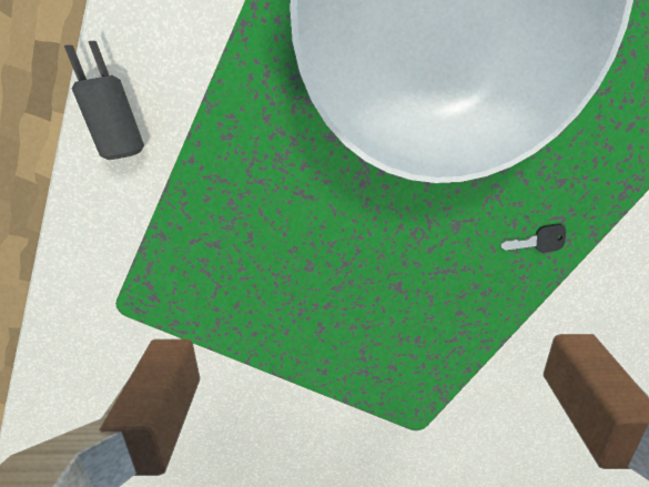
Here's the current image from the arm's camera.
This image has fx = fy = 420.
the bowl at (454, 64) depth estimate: 23.1 cm
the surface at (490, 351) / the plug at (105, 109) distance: 31.1 cm
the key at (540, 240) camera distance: 28.2 cm
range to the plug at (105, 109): 22.4 cm
